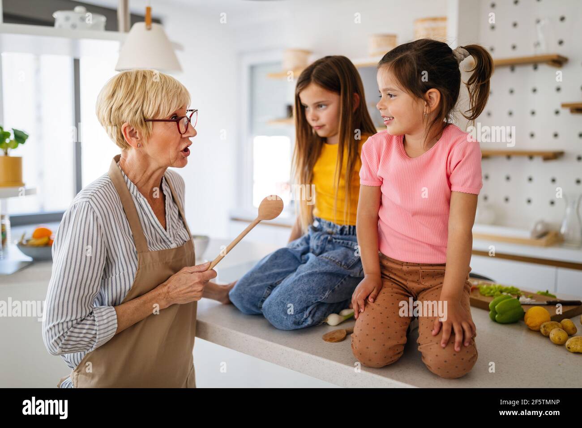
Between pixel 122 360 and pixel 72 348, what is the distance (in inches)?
4.7

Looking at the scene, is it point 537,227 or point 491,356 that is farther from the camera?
point 537,227

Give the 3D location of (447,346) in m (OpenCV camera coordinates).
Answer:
(0.31, 0.27, 1.00)

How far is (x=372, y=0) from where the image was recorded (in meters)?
3.64

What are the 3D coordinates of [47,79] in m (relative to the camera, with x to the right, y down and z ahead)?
(-1.74, -0.96, 3.53)

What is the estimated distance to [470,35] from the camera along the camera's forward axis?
9.48ft

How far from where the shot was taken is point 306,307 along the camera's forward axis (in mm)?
1268

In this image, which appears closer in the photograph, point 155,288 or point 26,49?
point 155,288

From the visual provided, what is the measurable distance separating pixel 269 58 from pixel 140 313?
11.8ft

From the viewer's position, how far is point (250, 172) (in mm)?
4711

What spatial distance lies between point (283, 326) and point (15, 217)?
291 cm

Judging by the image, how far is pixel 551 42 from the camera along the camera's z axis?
2.80 metres

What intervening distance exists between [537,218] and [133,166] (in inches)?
103

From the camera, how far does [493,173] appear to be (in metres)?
3.14

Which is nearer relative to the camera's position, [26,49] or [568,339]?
[568,339]

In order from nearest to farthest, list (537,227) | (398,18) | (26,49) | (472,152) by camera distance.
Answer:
(472,152) → (26,49) → (537,227) → (398,18)

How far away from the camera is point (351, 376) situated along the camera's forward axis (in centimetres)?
108

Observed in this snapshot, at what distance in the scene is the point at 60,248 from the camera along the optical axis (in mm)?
1066

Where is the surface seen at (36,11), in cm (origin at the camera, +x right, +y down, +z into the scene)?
(-172, -136, 334)

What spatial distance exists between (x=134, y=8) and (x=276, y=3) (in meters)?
1.11

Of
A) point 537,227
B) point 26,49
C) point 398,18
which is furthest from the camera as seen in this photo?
point 398,18

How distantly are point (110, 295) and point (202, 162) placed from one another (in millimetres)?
3325

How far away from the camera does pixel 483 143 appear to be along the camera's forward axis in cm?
323
